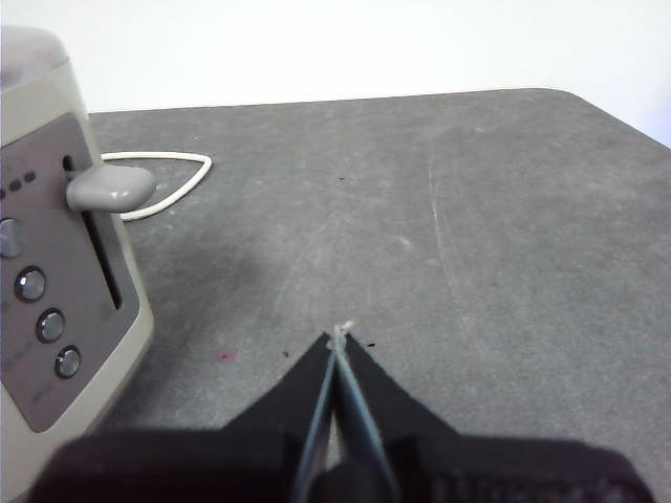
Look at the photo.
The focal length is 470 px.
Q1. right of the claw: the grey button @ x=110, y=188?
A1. No

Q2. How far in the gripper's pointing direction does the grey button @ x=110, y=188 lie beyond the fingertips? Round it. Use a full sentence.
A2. In the gripper's forward direction, the gap from the tips to the grey button @ x=110, y=188 measures 8cm.

